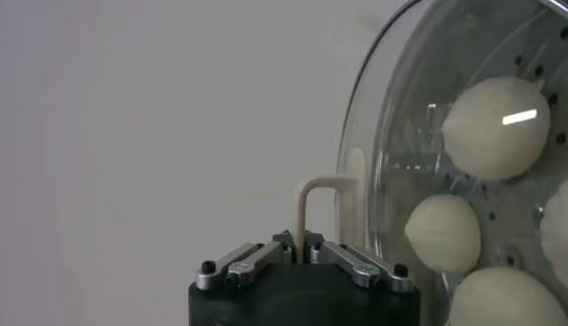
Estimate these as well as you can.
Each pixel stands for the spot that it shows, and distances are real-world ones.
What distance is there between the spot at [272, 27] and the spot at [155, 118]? 0.266 metres.
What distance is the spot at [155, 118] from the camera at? 0.503 metres.
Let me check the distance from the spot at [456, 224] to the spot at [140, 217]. 0.456 metres.
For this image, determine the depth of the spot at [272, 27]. 0.531 metres.
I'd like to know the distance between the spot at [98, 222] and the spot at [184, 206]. 0.142 metres.
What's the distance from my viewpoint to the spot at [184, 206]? 0.491 metres.
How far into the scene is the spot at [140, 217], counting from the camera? 0.485 metres.
